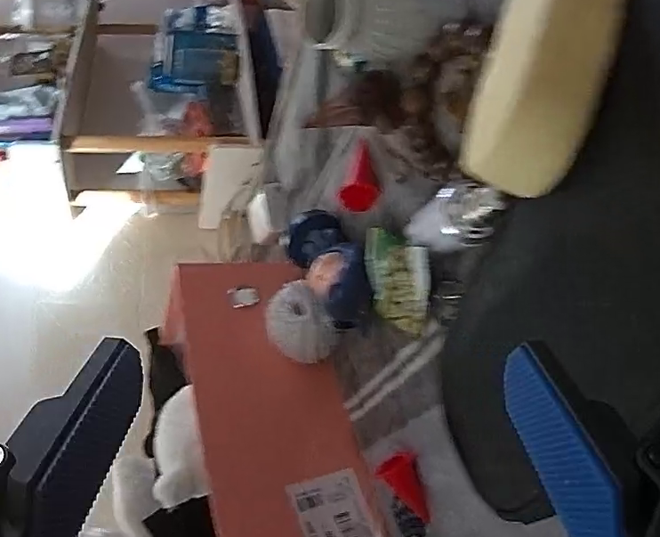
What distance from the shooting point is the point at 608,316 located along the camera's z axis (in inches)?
6.02

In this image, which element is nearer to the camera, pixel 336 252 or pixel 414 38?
pixel 414 38

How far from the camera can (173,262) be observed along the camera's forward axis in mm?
868

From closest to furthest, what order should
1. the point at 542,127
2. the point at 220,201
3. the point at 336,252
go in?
1. the point at 542,127
2. the point at 336,252
3. the point at 220,201

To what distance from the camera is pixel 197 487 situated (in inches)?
17.52

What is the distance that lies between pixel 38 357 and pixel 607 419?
2.597 feet

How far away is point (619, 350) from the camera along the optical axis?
0.484 feet

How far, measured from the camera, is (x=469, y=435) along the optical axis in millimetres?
237

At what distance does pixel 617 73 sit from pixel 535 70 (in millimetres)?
27

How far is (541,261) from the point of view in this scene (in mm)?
187

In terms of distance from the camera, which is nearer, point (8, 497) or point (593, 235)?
point (8, 497)

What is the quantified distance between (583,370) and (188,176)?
80.5 centimetres

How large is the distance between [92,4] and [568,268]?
110.5 cm

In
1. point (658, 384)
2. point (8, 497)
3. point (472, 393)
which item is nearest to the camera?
point (8, 497)

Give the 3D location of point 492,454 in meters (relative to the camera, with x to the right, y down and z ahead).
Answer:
(0.070, 0.082, 0.221)

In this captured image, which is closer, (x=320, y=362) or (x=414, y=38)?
(x=414, y=38)

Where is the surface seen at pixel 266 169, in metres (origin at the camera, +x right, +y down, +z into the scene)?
(-0.071, -0.110, 0.602)

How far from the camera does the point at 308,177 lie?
1.552 feet

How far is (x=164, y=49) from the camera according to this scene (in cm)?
100.2

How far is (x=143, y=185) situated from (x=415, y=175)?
2.193 feet

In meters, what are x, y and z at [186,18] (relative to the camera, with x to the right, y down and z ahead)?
(-0.288, -0.492, 0.981)

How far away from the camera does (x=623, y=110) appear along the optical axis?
0.141 metres

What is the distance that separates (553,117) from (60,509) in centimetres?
16.1
